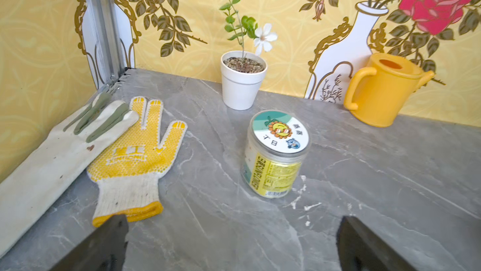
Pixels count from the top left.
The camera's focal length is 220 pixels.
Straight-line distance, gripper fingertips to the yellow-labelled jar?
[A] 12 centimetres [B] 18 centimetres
[B] 18 centimetres
